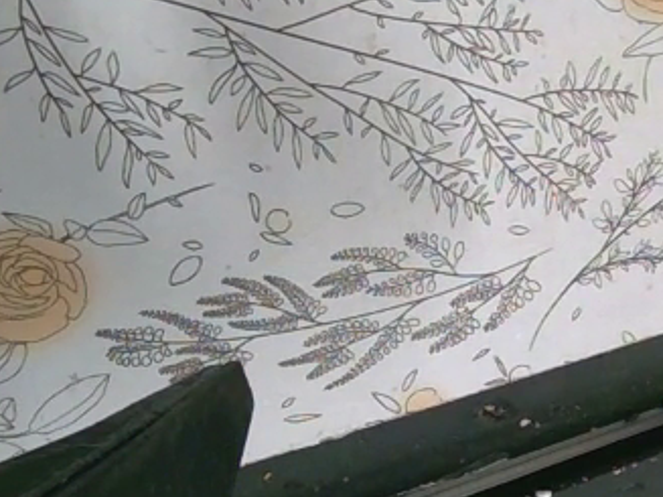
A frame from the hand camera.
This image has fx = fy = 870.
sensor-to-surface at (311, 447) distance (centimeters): 25
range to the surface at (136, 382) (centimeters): 22
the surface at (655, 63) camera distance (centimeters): 22
